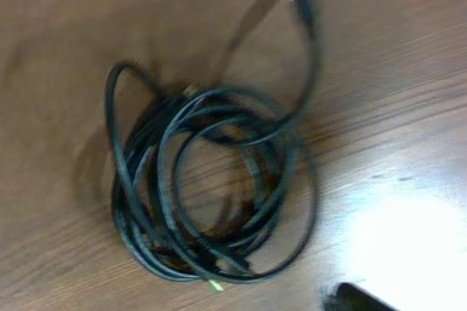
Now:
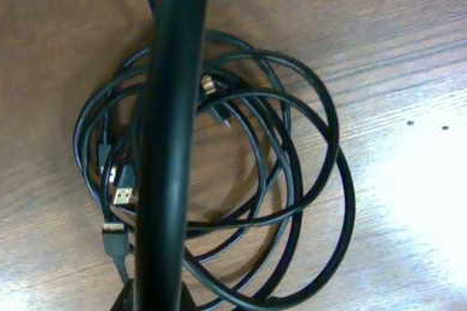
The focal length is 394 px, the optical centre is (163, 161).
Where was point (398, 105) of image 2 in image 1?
[366, 162]
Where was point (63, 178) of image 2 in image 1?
[78, 246]
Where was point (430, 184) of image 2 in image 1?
[401, 228]
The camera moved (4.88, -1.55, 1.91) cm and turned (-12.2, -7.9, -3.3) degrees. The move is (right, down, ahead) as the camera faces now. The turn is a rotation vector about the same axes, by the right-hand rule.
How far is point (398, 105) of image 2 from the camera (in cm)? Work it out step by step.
Match in image 1: (366, 162)
Lens distortion: small
Corrected for the turn = (366, 162) rotated by (12.2, 7.9, 3.3) degrees = (448, 88)
Shift in x = 448 - 398 = 50 px
Pixels from centre = 448 - 163 = 285 px
Depth = (focal length · move right - pixels from centre · move ahead) / shift = (394 · 4.88 - 285 · 1.91) / 50 = (1922.72 - 544.35) / 50 = 1378.37 / 50 = 27.6 cm
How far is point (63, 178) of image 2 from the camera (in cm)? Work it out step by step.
Match in image 1: (78, 246)
Lens distortion: small
Corrected for the turn = (78, 246) rotated by (12.2, 7.9, 3.3) degrees = (133, 157)
Shift in x = 133 - 63 = 70 px
Pixels from centre = 133 - 163 = -30 px
Depth = (focal length · move right - pixels from centre · move ahead) / shift = (394 · 4.88 - (-30) · 1.91) / 70 = (1922.72 - (-57.3)) / 70 = 1980.02 / 70 = 28.3 cm
